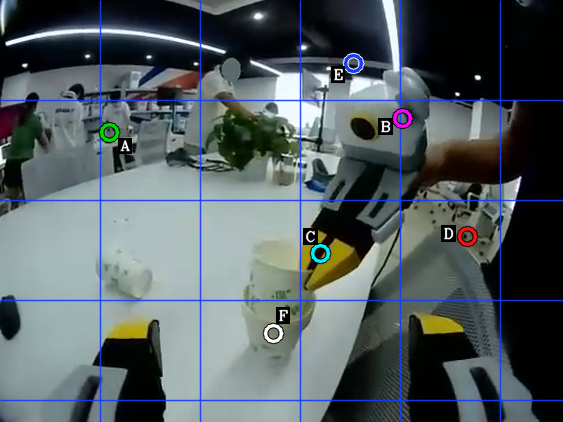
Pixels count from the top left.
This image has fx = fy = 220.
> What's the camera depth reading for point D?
Depth: 2.5 m.
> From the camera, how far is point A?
The depth is 2.6 m.
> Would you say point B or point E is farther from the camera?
Point E is deeper.
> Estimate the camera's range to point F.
Roughly 0.2 m from the viewpoint.
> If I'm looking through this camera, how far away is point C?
The depth is 0.2 m.
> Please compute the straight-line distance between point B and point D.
Straight line: 3.7 m.
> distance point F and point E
The distance is about 5.7 m.
